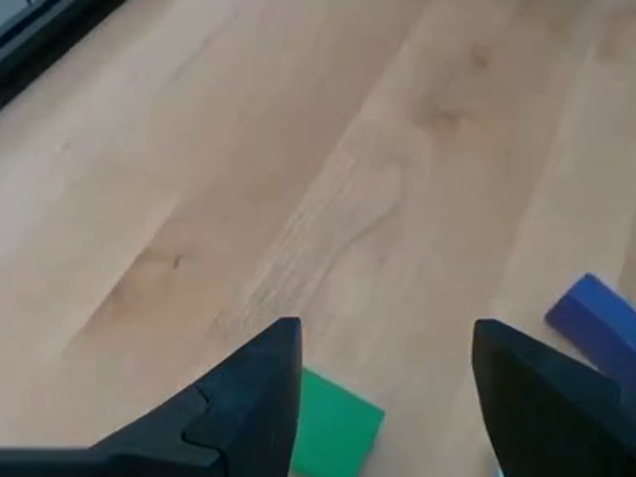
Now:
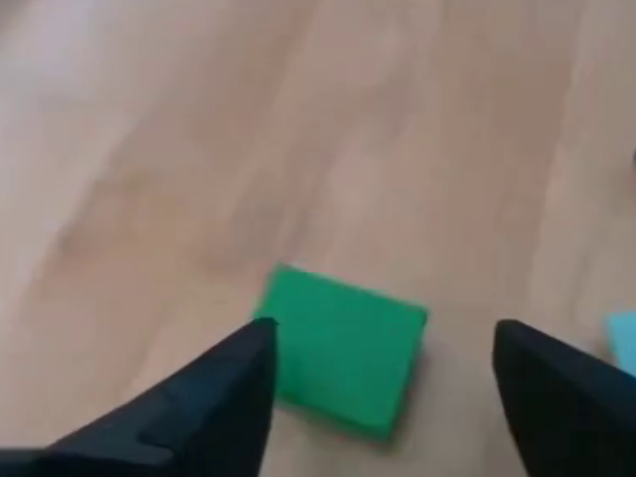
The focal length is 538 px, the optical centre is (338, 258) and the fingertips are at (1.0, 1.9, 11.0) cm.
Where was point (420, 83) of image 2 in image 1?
[408, 222]
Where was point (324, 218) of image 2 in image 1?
[319, 321]
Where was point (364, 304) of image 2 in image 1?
[338, 396]
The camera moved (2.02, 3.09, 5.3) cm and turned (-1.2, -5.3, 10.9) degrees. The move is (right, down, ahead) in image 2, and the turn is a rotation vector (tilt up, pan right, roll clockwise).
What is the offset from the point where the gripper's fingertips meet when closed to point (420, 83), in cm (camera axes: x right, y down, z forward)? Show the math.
In image 1: (408, 222)
Lens distortion: small
With the camera's turn undone = (408, 222) rotated by (1.2, 5.3, -10.9) degrees = (450, 192)
Shift in y = 192 - 83 = 109 px
Pixels from centre = 192 - 258 = -66 px
Depth = (focal length × move down - pixels from centre × move ahead) / shift = (538 × 3.09 - (-66) × 5.3) / 109 = (1662.42 - (-349.8)) / 109 = 2012.22 / 109 = 18.5 cm
Right of the camera = (x - centre x) × depth / focal length = (420 - 338) × 18.5 / 538 = 2.8 cm
Down from the camera = (y - centre y) × depth / focal length = (83 - 258) × 18.5 / 538 = -6.0 cm
Offset = (right, down, depth) - fingertips = (2.8, -6.0, 18.5) - (1.0, 1.9, 11.0) = (1.8, -7.9, 7.5) cm
Is that point where the fingertips would close? no
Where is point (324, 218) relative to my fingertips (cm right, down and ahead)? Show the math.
In image 1: (319, 321)
Lens distortion: small
With the camera's turn undone = (319, 321) rotated by (1.2, 5.3, -10.9) degrees = (380, 308)
Shift in y = 308 - 218 = 90 px
Pixels from centre = 308 - 258 = 50 px
Depth = (focal length × move down - pixels from centre × move ahead) / shift = (538 × 3.09 - 50 × 5.3) / 90 = (1662.42 - 265) / 90 = 1397.42 / 90 = 15.5 cm
Right of the camera = (x - centre x) × depth / focal length = (324 - 338) × 15.5 / 538 = -0.4 cm
Down from the camera = (y - centre y) × depth / focal length = (218 - 258) × 15.5 / 538 = -1.2 cm
Offset = (right, down, depth) - fingertips = (-0.4, -1.2, 15.5) - (1.0, 1.9, 11.0) = (-1.4, -3.1, 4.5) cm
Is that point where the fingertips would close? no
